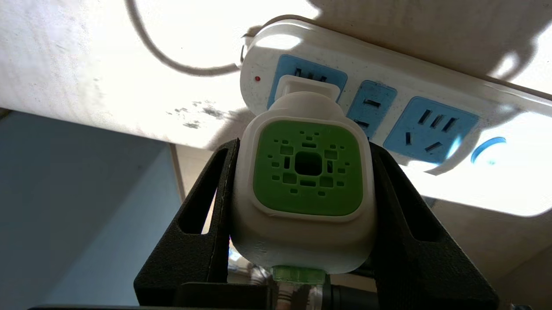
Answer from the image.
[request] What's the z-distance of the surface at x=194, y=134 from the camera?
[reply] 219 millimeters.
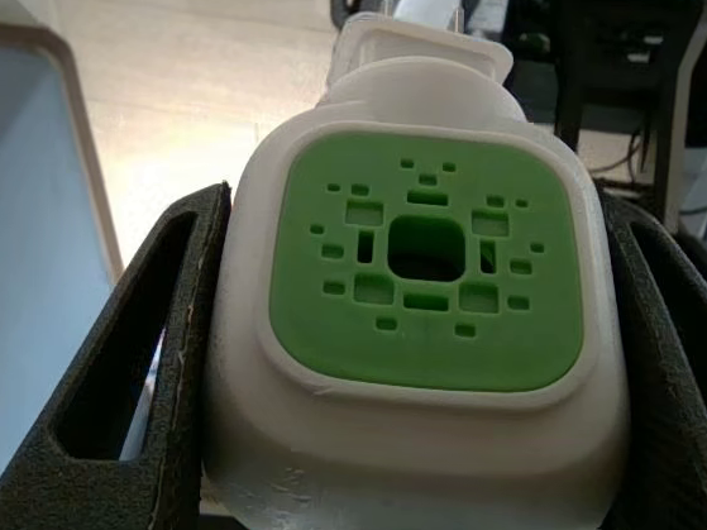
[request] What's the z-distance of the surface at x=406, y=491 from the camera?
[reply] 93 millimeters.
